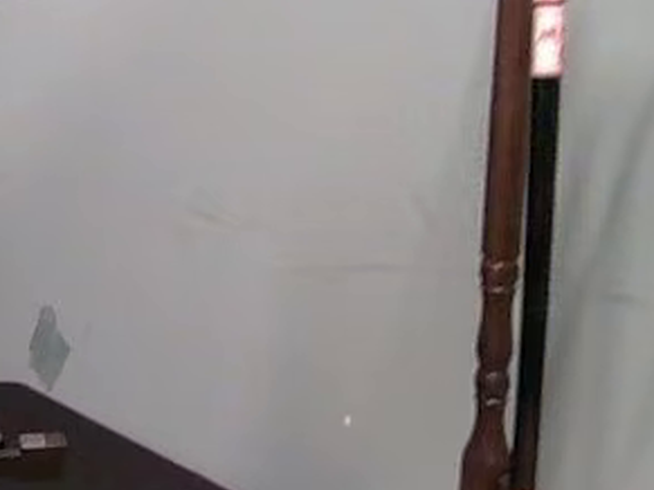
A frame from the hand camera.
From this vantage point, how far off is point column 331, row 109? [cm]
=> about 49.2 cm
How much is the distance from point column 331, row 109 to point column 410, row 183? [cm]
=> about 6.4 cm
Need the closer of point column 452, row 295 and point column 612, row 95 to the camera.
=> point column 612, row 95
What's the z-distance of point column 569, row 345 from the camera? [cm]
=> about 41.6 cm
What is the distance between the camera and point column 414, row 70? [cm]
=> about 45.4 cm
What depth would a depth sensor at the camera report for point column 396, row 73? [cm]
=> about 46.1 cm
